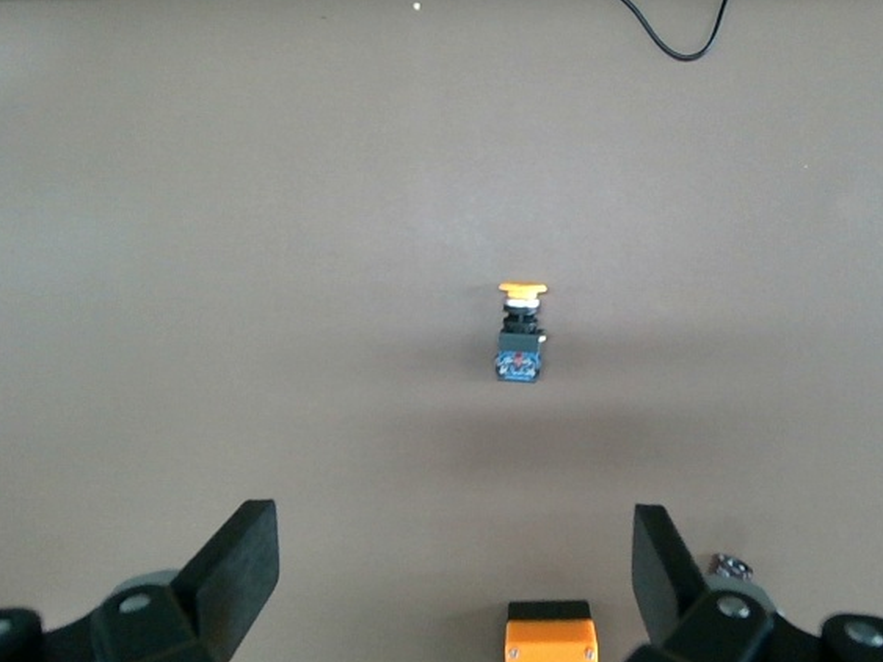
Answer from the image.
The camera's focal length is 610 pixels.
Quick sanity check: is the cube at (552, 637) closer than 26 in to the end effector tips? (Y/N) Y.
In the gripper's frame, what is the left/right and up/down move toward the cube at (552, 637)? 2.1 in to the right, then 9.6 in down.
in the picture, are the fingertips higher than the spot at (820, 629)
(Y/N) Y.
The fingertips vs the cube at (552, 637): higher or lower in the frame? Higher.
